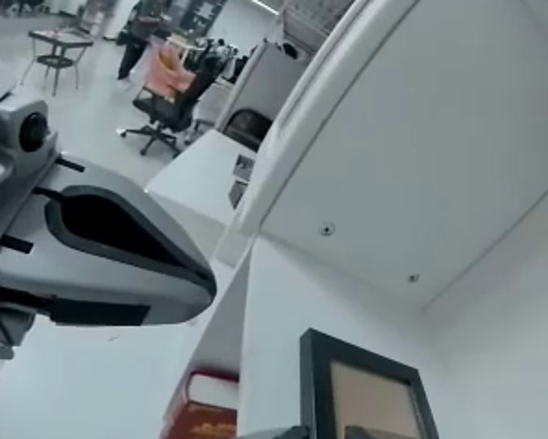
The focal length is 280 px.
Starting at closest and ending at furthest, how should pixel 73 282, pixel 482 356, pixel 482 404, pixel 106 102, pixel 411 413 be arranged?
pixel 73 282 → pixel 411 413 → pixel 482 404 → pixel 482 356 → pixel 106 102

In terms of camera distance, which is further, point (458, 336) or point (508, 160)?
point (458, 336)

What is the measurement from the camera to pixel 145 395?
52.4 centimetres

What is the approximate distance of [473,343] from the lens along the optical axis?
0.23 metres

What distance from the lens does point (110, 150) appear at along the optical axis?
9.481 feet

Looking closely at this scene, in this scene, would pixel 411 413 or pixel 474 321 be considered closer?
pixel 411 413

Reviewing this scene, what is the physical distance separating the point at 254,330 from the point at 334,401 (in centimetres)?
7.0

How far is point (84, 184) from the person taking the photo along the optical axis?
13.9cm

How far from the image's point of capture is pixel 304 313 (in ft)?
0.69

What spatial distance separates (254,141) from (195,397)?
7.997 feet

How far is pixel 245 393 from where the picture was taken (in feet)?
0.46

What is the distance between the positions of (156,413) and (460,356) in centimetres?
60.5

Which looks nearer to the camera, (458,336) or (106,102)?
(458,336)

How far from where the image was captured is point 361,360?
0.561ft

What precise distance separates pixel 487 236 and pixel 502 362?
0.14 m

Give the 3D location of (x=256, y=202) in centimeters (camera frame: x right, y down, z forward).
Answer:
(-1.6, -1.5, 25.5)

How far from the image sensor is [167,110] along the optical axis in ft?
9.86

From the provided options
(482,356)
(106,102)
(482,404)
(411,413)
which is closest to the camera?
(411,413)

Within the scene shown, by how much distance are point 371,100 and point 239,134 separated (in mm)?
2471

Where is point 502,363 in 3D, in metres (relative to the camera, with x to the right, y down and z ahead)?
(0.223, 0.131, 0.190)

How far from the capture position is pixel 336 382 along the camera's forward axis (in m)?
0.15

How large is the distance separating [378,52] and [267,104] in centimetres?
243.9

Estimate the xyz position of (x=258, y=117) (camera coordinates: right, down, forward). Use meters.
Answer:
(-0.148, -0.891, 2.504)
